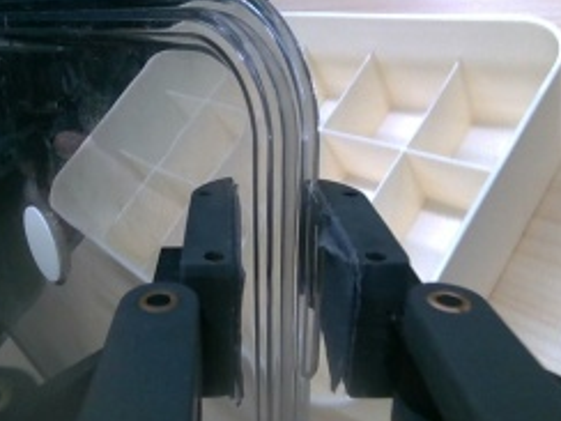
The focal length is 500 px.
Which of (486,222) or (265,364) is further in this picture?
(486,222)

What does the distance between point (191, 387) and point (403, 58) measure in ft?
0.936

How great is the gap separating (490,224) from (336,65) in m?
0.173

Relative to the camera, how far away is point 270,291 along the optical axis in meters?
0.102

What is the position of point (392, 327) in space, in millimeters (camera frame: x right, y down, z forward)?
(17, 18, 79)

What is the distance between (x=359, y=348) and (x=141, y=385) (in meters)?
0.037

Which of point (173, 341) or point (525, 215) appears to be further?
point (525, 215)

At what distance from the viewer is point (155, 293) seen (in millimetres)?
70

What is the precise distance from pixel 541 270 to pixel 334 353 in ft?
0.663

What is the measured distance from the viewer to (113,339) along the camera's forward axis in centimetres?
6.1

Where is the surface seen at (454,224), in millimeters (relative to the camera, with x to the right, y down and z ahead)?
(93, 7, 282)

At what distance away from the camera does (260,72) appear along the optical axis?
0.300 feet

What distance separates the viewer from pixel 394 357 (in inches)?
3.12

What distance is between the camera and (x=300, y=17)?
32.7 cm

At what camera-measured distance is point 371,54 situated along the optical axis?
314 mm

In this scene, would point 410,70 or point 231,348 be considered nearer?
point 231,348

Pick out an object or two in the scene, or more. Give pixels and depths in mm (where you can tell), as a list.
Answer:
- tray (454, 88): 285 mm
- clear lid (123, 111)
- knob (44, 240)

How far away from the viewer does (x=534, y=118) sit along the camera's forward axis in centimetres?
21.5
